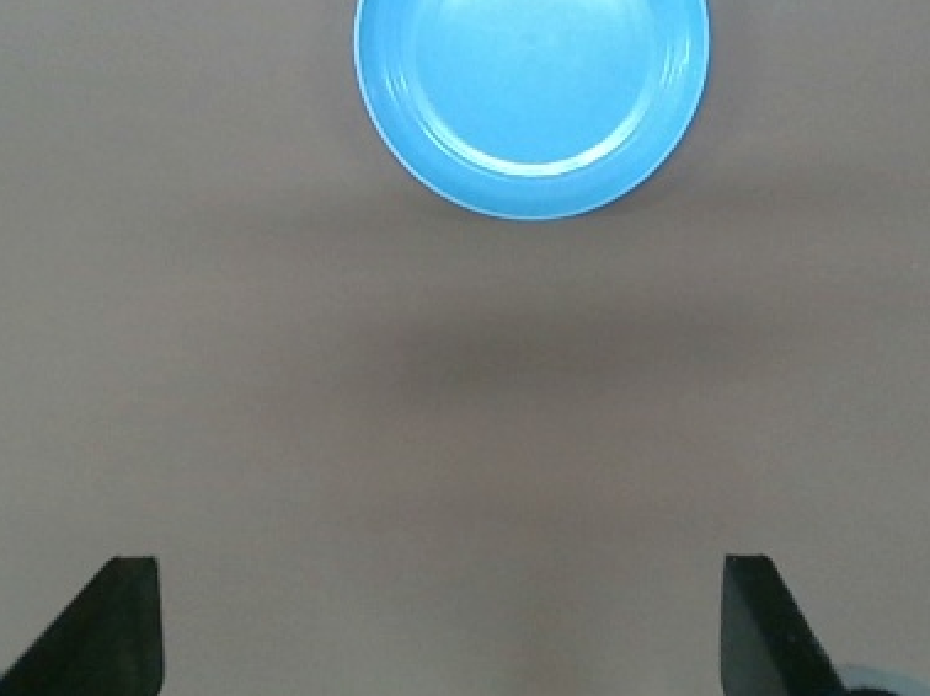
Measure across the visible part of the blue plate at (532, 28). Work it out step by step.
Physical size ≈ 19.6 cm
Edge pixels: (355, 40), (707, 40)
Apparent size = 707 - 355 = 352 px
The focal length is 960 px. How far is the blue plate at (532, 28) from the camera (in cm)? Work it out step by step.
Distance = focal length × physical size / apparent size = 960 × 19.6 / 352 = 53.5 cm
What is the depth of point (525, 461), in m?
0.611
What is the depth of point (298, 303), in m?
0.596
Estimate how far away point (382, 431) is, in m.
0.612
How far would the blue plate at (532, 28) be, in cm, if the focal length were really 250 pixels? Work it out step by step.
Distance = focal length × physical size / apparent size = 250 × 19.6 / 352 = 13.9 cm
